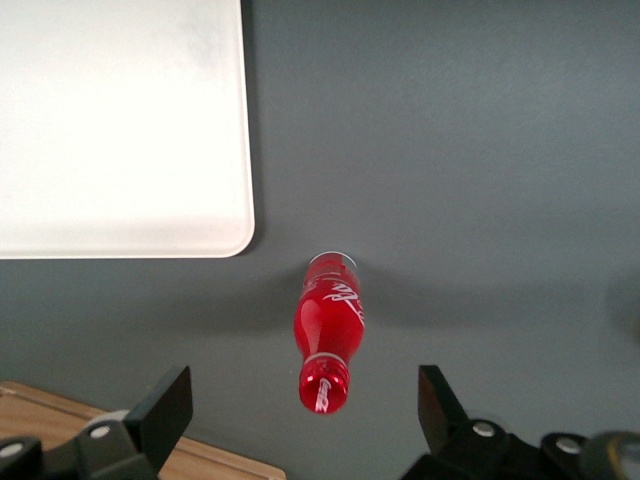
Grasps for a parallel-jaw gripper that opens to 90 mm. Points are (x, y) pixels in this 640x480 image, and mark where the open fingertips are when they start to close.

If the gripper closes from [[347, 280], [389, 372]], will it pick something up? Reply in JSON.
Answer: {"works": false, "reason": "misses"}

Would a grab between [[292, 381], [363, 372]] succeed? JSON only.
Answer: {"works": true}

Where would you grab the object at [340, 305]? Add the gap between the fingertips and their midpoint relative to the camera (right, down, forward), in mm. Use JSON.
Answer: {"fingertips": [[281, 363], [365, 348]], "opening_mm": 53, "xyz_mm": [-1, 71, 236]}

